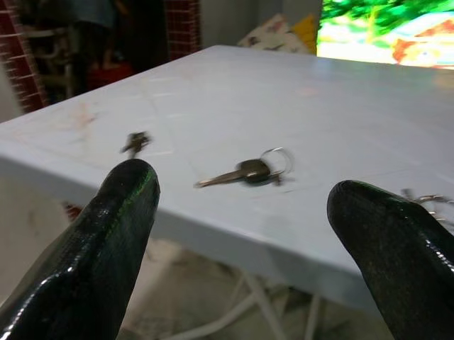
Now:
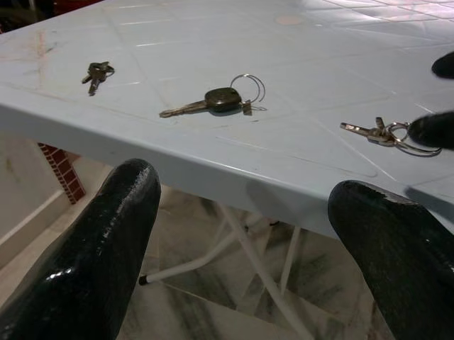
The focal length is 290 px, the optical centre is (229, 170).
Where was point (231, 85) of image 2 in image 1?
[261, 158]
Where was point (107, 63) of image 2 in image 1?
[143, 133]
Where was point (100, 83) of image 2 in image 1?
[136, 153]
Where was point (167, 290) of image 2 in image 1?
out of view
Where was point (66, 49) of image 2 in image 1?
[106, 119]
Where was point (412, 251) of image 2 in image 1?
on the gripper
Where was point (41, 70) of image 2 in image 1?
[85, 139]
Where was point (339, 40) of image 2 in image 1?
[356, 111]
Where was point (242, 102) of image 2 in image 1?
[271, 174]
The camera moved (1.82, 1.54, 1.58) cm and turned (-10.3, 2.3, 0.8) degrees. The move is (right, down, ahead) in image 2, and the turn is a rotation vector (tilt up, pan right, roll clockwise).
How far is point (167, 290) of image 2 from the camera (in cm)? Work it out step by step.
Match in image 1: out of view, so can't triangulate
Depth by eye ≈ 88.1 cm
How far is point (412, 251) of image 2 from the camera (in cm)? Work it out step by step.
Match in image 1: it moves with the camera, so can't triangulate
Depth by eye ≈ 6.5 cm
